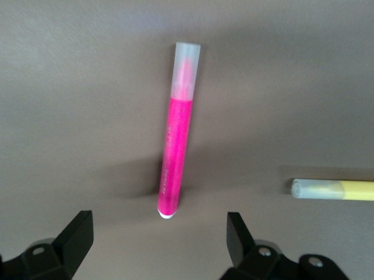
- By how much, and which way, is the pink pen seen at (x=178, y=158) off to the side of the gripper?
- right by 1.1 centimetres
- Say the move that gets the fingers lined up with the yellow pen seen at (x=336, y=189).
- right by 13.6 centimetres, up by 1.0 centimetres
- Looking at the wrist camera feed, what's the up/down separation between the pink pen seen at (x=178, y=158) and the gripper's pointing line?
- up by 3.9 centimetres
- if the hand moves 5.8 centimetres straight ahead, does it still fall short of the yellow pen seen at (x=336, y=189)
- no
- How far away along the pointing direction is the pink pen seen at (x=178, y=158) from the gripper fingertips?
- 1.4 centimetres
